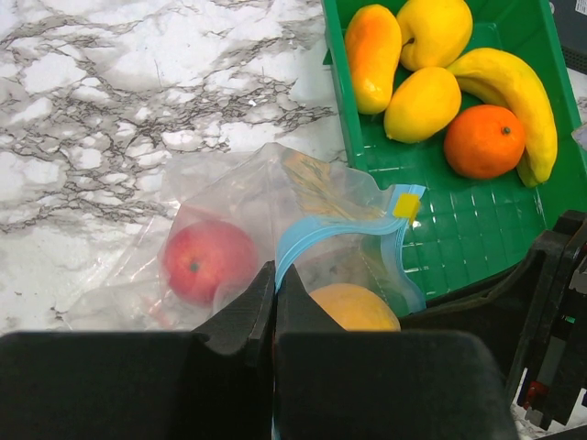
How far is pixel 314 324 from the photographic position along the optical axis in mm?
84

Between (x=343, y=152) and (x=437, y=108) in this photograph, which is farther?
(x=343, y=152)

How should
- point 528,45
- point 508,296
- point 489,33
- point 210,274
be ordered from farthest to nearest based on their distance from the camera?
point 489,33 > point 528,45 > point 210,274 > point 508,296

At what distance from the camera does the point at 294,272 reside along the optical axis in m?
0.130

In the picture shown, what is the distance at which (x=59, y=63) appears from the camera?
36.3cm

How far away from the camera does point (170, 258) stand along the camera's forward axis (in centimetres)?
28.1

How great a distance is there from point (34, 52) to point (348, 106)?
322 millimetres

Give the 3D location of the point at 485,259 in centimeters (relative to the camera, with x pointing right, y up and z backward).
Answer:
(20.7, -3.9, -39.0)

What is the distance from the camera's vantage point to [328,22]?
13.52 inches

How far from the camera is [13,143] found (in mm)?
345

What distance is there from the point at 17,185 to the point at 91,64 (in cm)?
14.2

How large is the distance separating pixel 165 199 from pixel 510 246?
37.4 centimetres

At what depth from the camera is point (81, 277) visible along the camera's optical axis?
0.335 meters

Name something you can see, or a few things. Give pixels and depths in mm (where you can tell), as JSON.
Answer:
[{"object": "orange-yellow fruit", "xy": [353, 307], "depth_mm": 210}, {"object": "red fruit", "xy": [206, 261], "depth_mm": 278}, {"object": "clear zip-top bag", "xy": [275, 188]}, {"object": "green tray", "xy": [468, 229], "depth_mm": 393}, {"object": "banana", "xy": [514, 87], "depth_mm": 353}]

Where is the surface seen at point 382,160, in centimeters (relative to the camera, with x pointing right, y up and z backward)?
(9.3, 6.9, -39.1)

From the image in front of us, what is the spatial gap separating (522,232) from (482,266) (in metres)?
0.064

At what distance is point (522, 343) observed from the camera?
0.175 meters

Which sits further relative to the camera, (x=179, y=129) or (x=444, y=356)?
(x=179, y=129)
